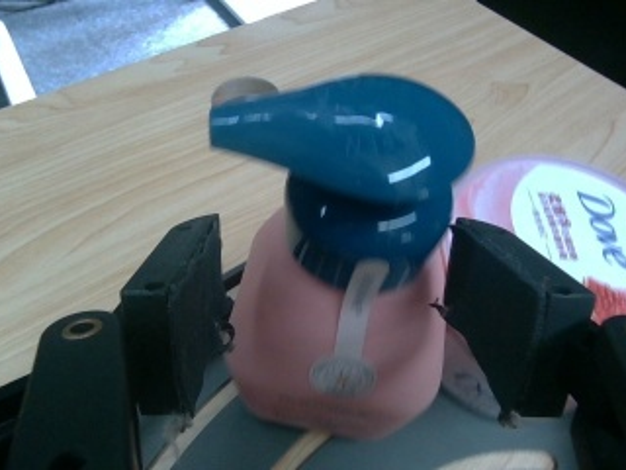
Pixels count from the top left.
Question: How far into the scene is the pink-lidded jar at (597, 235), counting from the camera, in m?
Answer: about 0.162 meters

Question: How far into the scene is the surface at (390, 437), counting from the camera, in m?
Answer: about 0.185 meters

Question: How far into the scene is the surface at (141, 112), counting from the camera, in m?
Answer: about 0.294 meters

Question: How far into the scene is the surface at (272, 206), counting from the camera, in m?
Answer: about 0.253 meters

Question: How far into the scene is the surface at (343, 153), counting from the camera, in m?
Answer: about 0.065 meters

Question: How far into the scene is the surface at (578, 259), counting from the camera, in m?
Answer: about 0.156 meters

